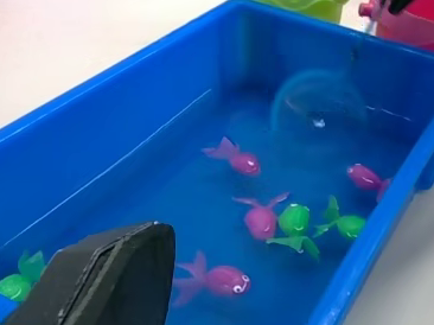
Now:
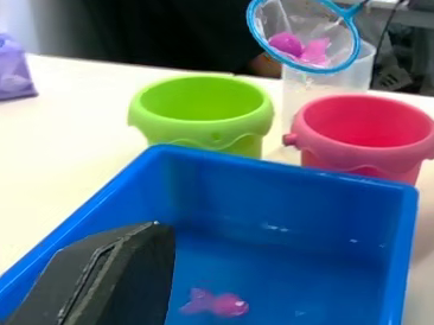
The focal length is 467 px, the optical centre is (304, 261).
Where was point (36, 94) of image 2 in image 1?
out of view
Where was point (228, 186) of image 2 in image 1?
[298, 48]
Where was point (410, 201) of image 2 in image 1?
out of view
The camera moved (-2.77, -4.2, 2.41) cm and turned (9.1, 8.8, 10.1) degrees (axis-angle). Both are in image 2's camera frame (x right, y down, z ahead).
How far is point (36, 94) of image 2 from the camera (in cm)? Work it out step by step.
In image 1: out of view, so can't triangulate
Depth by eye ~ 62.3 cm
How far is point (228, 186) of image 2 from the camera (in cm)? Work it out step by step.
In image 1: (298, 48)
Lens distortion: small
Corrected for the turn = (298, 48) rotated by (-9.1, -8.8, -10.1) degrees = (198, 139)
Parallax in y = 139 - 186 = -47 px
Pixels from centre = 139 - 261 = -122 px
Depth = (focal length * move down - pixels from centre * move ahead) / parallax = (467 * (-4.2) - (-122) * 2.41) / (-47) = (-1961.4 - (-294.02)) / (-47) = -1667.38 / (-47) = 35.5 cm
